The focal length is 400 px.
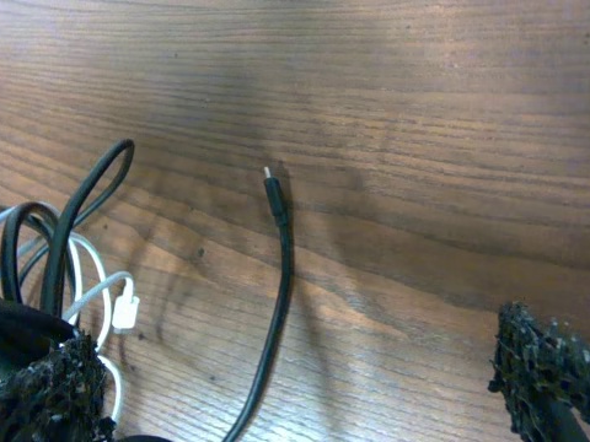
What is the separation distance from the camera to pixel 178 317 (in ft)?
0.718

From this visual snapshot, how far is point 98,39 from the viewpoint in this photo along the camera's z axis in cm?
31.6

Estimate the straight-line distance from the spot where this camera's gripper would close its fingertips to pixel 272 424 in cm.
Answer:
11.1

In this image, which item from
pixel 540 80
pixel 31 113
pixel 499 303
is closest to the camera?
pixel 499 303

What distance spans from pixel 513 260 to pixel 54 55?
1.217ft

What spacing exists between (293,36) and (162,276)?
17.2 cm

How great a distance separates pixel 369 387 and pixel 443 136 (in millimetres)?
128

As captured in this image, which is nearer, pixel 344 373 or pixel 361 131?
pixel 344 373

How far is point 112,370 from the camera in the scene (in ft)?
0.723

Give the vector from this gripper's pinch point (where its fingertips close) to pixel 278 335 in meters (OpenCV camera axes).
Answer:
(-0.005, 0.023, 0.105)

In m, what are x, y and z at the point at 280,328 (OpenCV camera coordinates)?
(-0.007, 0.054, 0.200)

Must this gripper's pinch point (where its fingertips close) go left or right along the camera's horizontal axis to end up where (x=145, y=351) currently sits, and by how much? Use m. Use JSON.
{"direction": "left", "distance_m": 0.080}

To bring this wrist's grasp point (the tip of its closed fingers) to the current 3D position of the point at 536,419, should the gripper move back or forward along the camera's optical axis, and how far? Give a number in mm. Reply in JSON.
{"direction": "back", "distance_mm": 20}

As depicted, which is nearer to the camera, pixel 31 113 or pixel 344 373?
pixel 344 373

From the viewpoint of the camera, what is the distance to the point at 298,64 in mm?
248

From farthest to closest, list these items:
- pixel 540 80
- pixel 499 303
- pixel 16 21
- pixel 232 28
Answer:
pixel 16 21 → pixel 232 28 → pixel 540 80 → pixel 499 303

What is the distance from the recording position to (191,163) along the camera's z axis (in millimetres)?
249

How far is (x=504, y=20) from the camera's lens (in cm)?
21.6

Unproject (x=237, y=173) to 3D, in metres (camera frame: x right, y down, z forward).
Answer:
(-0.034, -0.028, 0.236)

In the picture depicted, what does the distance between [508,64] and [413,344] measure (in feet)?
0.493

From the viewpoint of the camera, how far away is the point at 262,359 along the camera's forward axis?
0.197 metres

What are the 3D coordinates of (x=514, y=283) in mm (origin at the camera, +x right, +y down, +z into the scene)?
(96, 27, 176)

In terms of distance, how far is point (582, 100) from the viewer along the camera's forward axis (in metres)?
0.191

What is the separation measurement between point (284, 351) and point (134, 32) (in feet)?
0.877

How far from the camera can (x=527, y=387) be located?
0.253 feet

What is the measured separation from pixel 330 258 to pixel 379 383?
0.062 meters

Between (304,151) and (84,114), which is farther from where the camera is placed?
(84,114)
